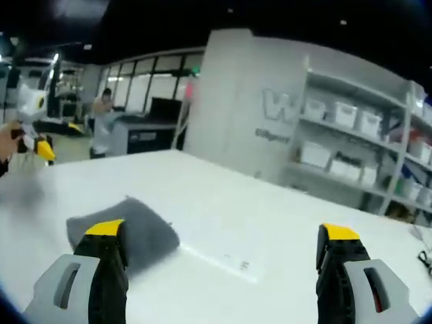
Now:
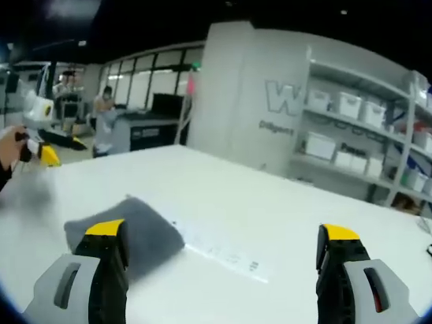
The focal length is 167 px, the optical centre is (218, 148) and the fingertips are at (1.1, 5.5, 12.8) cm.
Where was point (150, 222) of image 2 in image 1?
[148, 222]
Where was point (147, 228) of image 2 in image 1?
[146, 227]
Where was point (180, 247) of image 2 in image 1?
[175, 247]
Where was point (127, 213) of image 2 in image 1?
[126, 213]
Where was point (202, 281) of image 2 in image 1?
[196, 279]
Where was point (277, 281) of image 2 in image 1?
[269, 281]
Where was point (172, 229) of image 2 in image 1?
[169, 229]
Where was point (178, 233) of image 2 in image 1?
[175, 233]
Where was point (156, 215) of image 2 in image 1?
[155, 216]
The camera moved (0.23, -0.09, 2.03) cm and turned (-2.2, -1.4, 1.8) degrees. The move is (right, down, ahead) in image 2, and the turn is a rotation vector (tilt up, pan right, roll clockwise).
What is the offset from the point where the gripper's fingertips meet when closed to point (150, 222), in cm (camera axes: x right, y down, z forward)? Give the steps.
In image 1: (148, 222)
Lens distortion: too large to triangulate
Depth by eye: about 28.1 cm
Right of the camera: about -13.3 cm
Down from the camera: about 14.3 cm
From the fingertips = (right, down, depth) - fingertips = (-13.3, 14.3, 28.1) - (1.1, 5.5, 12.8) = (-14.4, 8.8, 15.3) cm
Is that point where the fingertips would close? no
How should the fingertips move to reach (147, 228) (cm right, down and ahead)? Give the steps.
In image 1: (146, 227)
Lens distortion: too large to triangulate
Depth by eye: about 26.5 cm
Right of the camera: about -13.2 cm
Down from the camera: about 14.8 cm
From the fingertips = (right, down, depth) - fingertips = (-13.2, 14.8, 26.5) - (1.1, 5.5, 12.8) = (-14.3, 9.3, 13.7) cm
Is that point where the fingertips would close? no
